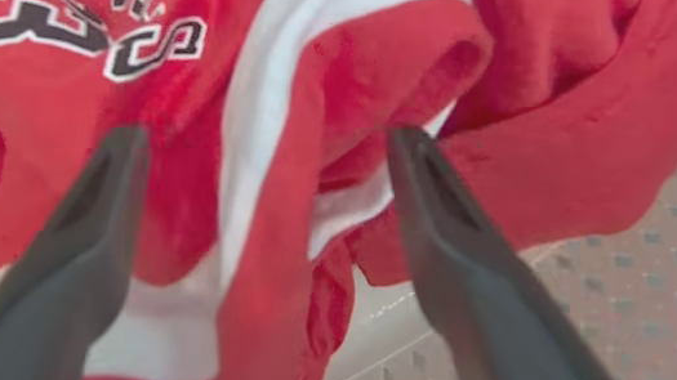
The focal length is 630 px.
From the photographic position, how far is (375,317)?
0.236 m

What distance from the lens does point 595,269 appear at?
0.200m

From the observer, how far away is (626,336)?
0.178 metres

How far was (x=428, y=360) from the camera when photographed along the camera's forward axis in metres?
0.213

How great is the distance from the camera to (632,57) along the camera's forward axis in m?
0.128

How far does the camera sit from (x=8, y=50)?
12.4cm

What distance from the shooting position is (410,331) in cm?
22.7
